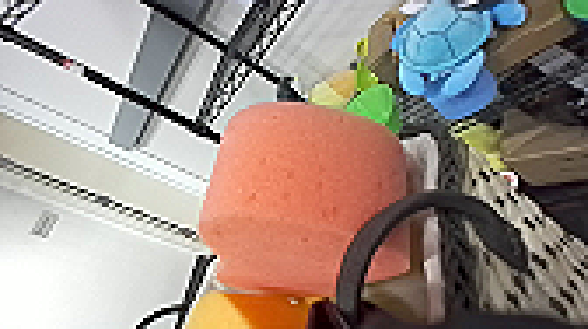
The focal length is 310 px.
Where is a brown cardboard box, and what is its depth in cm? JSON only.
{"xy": [544, 145], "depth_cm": 68.4}
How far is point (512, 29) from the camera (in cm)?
53.8
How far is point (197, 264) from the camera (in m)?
3.006
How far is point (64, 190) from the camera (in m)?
2.538
